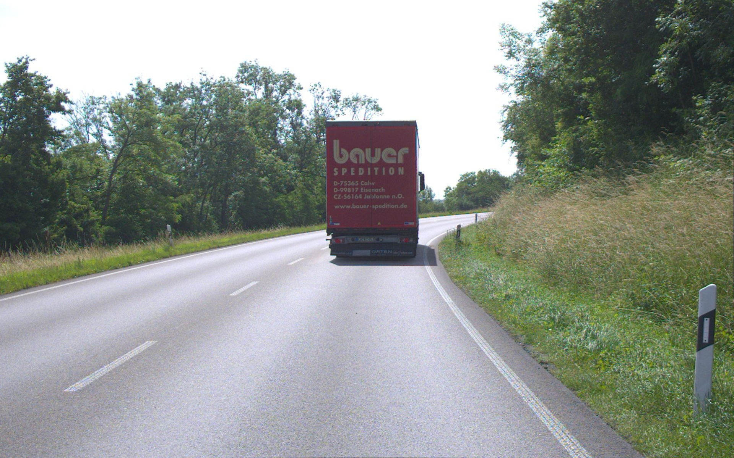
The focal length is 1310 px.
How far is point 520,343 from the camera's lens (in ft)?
48.7

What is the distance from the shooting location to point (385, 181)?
35.9 meters

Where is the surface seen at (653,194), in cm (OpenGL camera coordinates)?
(530, 54, -2407)

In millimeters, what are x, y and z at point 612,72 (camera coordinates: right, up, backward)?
(6137, 3746, -32420)

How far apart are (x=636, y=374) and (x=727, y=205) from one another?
757 cm

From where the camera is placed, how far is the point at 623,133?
122 feet

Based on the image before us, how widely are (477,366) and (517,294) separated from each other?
28.0 feet

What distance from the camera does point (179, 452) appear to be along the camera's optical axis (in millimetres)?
8253

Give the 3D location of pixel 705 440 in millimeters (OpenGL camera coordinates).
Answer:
(2134, -1344, -8191)

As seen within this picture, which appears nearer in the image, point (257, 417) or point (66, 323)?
point (257, 417)

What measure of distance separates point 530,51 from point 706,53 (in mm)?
12530

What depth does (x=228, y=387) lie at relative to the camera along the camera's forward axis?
36.8ft

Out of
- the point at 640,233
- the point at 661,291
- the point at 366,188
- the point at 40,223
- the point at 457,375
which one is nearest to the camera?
the point at 457,375

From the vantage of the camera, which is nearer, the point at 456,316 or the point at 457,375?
the point at 457,375

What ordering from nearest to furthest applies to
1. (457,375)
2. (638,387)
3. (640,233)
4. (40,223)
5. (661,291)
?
(638,387), (457,375), (661,291), (640,233), (40,223)

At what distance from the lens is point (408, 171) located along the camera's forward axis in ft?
117

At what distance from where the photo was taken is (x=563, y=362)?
13.1m

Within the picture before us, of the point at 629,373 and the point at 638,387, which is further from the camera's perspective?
the point at 629,373

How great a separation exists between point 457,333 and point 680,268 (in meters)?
3.38

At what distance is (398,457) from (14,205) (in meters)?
70.3

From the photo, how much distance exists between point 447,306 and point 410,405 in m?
10.1

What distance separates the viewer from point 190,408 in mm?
9970

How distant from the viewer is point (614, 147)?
130 ft
